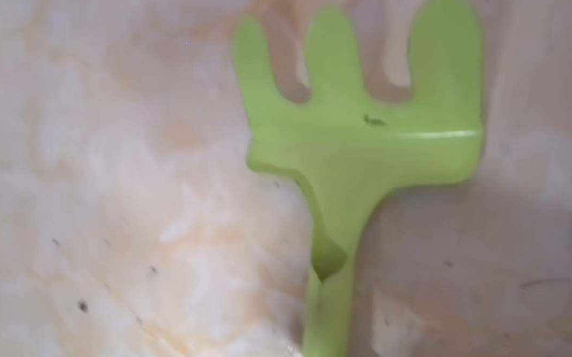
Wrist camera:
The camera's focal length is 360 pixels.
estimated depth of the point at <73, 127> (cm): 18.3
the point at <563, 26> distance from lens (cm): 9.3
depth reading for the point at <2, 130> (cm): 21.5
camera proximity the point at <395, 130> vs the point at <99, 11>: point at <395, 130>
deeper of the point at <347, 227> and the point at <62, 56>: point at <62, 56>
true distance the point at <73, 127> to the point at <347, 227> (cm): 15.1
Euclidean distance the point at <62, 56> to the point at <2, 130> (cm): 6.5
